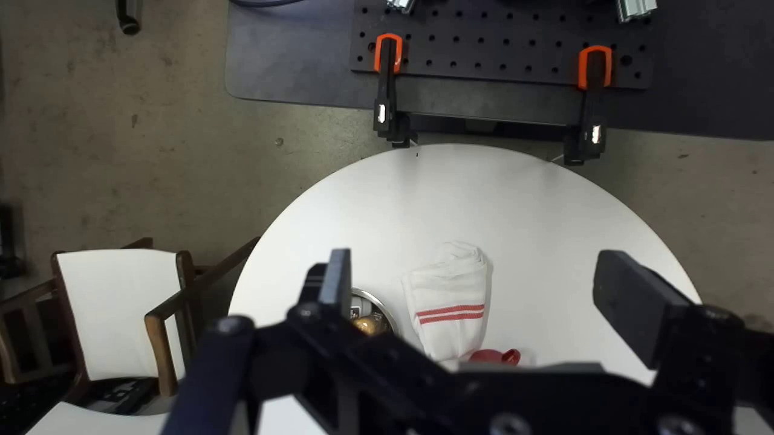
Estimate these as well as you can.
<question>The white cloth seen at column 444, row 287 — how wide is it in reality? (Unit: cm) Number only.</question>
<answer>12.4</answer>
<question>Could you estimate how far the white cloth seen at column 444, row 287 is from the camera? (Unit: cm) Number only.</question>
<answer>68.0</answer>
